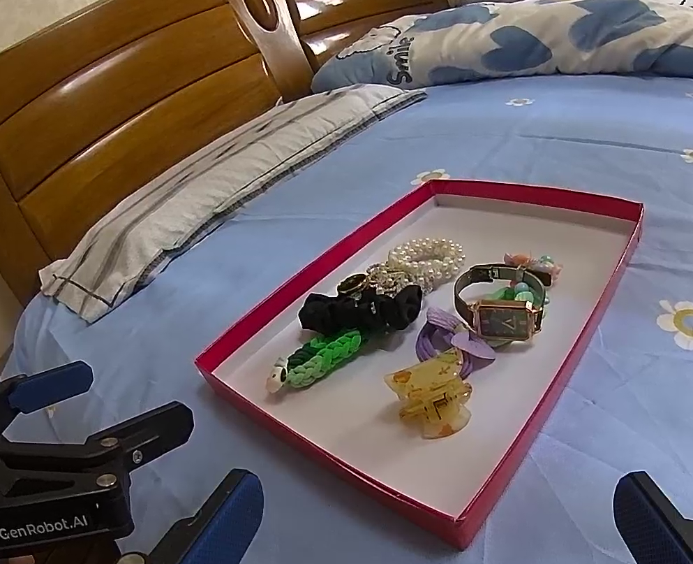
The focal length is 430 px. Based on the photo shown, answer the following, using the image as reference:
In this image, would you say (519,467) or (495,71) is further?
(495,71)

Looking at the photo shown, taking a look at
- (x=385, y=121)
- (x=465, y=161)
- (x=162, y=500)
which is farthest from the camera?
(x=385, y=121)

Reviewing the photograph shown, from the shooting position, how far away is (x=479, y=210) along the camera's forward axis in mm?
387

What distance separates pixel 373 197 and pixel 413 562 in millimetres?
401

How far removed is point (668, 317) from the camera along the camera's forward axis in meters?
0.207

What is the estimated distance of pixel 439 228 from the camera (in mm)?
381

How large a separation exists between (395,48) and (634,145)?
68.6 centimetres

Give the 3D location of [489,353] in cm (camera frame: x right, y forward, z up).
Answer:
(7.9, 22.8, -3.9)

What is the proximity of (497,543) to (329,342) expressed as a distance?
0.166 metres

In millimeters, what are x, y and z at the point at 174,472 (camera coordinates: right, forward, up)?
(-115, 240, -114)

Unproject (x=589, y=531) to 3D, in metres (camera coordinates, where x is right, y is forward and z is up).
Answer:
(0.094, 0.129, -0.098)

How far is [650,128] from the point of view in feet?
1.448

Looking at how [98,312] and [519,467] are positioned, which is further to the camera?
[98,312]

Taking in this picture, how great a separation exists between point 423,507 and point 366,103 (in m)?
0.796

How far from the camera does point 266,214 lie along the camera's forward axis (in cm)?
57.2

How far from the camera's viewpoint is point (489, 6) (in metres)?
0.919

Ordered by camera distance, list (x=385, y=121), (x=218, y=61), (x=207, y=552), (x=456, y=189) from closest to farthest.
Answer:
(x=207, y=552), (x=456, y=189), (x=385, y=121), (x=218, y=61)

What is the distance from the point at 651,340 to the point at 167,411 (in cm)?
25.2

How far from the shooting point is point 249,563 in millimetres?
172

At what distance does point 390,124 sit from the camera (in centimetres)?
75.7

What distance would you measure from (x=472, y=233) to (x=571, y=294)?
0.121 metres

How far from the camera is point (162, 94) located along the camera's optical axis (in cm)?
89.6

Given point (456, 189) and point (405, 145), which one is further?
point (405, 145)
